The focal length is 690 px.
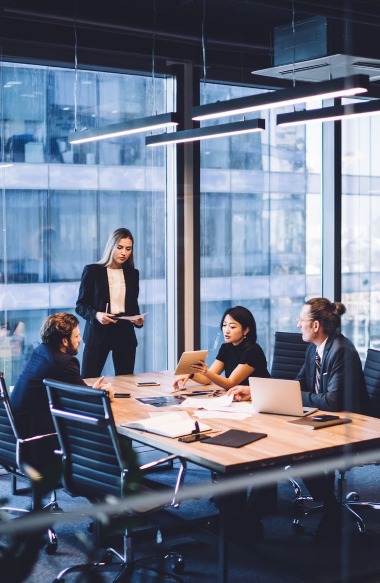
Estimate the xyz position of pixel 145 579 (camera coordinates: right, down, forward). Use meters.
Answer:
(-0.18, 1.14, 2.72)

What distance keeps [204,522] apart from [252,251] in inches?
120

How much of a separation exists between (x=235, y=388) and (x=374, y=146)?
1.88 m

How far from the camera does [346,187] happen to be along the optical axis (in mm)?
6434

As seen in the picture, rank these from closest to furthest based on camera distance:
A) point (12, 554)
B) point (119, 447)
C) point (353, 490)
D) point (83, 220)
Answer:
point (12, 554) → point (119, 447) → point (353, 490) → point (83, 220)

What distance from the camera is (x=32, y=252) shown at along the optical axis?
15.3 feet

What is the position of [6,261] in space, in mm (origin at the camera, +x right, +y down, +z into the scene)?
(-1214, -200, 4551)

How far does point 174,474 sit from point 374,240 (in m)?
3.19

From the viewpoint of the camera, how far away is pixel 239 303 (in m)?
5.21

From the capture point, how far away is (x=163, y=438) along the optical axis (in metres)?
2.80

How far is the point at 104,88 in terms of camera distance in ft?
16.9

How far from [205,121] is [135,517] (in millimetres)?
4717

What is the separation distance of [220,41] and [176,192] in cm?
120

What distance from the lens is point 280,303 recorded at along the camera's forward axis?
5758mm

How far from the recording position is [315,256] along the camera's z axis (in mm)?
6285

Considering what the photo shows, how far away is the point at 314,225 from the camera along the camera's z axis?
6234 mm

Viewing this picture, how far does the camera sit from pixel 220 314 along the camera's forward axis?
5.63m

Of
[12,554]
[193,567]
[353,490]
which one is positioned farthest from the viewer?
[353,490]

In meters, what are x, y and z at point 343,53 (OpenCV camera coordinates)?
(0.61, -0.95, 2.73)

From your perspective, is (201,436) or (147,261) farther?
(147,261)

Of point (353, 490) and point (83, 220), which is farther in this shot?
point (83, 220)

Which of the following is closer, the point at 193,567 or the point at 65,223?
the point at 193,567

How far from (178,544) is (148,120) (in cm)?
238
